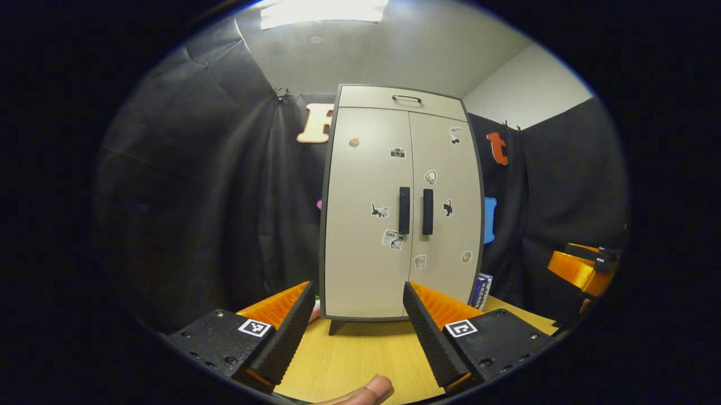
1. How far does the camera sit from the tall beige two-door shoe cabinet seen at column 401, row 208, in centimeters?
Approximately 49.2 centimeters
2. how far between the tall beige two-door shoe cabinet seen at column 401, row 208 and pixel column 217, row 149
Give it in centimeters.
Approximately 67.9 centimeters
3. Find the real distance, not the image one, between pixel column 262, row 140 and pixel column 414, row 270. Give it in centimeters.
Approximately 95.5 centimeters
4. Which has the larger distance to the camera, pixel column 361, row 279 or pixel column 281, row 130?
Pixel column 281, row 130
